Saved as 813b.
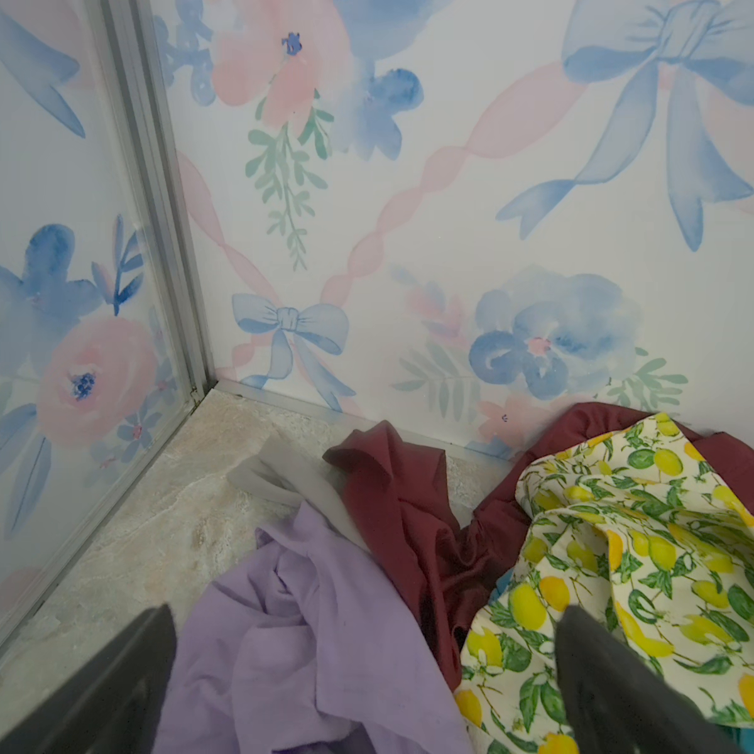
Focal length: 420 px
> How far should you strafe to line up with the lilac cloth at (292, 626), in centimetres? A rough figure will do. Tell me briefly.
About 5 cm left, I think.
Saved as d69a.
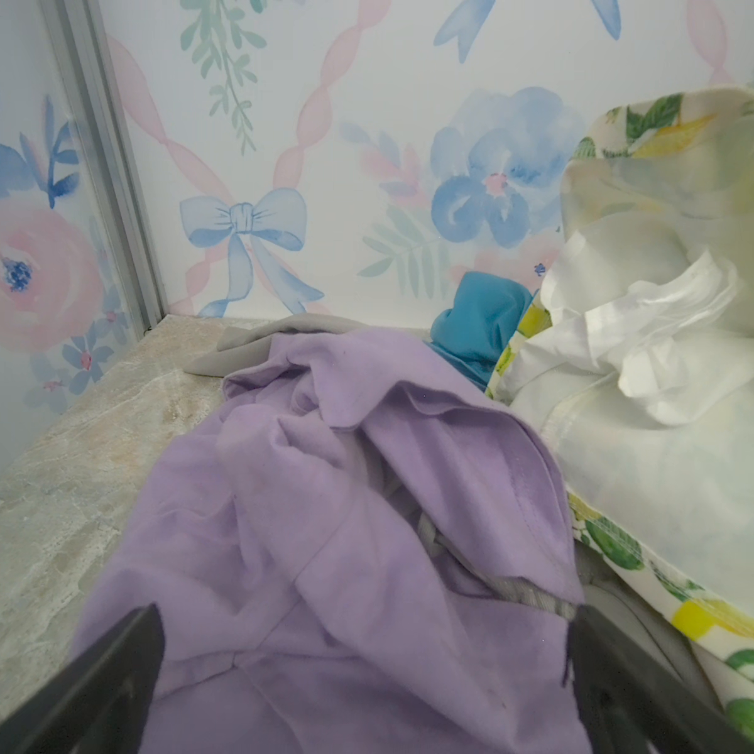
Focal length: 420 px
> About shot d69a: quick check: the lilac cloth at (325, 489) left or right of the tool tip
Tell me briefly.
For the lilac cloth at (325, 489), it's left.
